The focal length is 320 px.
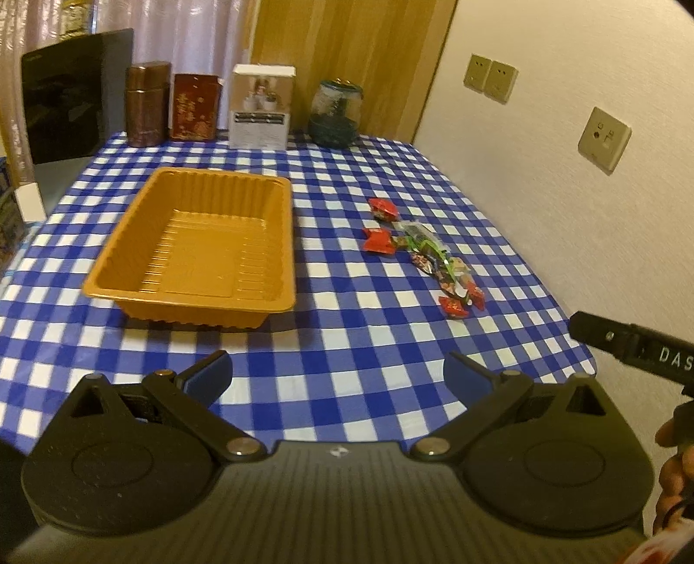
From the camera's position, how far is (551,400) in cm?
7.2

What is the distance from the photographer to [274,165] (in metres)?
0.633

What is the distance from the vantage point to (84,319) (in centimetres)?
28.1

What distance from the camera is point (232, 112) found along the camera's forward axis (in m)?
0.611

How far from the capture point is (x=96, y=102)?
0.620m

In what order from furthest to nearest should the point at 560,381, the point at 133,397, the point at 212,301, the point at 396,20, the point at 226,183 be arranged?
the point at 396,20
the point at 226,183
the point at 560,381
the point at 212,301
the point at 133,397

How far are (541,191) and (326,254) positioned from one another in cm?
42.3

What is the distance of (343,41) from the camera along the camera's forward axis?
2.176 ft

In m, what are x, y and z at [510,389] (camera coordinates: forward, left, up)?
(0.079, -0.049, -0.033)

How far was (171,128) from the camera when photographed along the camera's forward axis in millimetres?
624

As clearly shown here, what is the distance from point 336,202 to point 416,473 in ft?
1.782

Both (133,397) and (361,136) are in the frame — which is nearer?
(133,397)

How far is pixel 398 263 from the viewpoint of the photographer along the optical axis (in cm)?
47.5

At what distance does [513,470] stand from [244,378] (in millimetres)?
281

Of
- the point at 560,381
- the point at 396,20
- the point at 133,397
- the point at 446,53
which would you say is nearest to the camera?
the point at 133,397

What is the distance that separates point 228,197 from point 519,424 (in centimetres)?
48.2

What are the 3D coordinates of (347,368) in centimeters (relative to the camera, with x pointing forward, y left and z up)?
(32.4, -1.1, -9.7)

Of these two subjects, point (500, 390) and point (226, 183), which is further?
point (226, 183)

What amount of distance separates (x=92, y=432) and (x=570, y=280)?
61.5 centimetres

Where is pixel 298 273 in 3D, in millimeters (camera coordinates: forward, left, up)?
(416, 51, 0)

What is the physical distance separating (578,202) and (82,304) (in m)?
0.743

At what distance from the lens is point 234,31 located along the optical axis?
3.805ft

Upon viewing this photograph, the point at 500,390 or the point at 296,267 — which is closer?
the point at 500,390
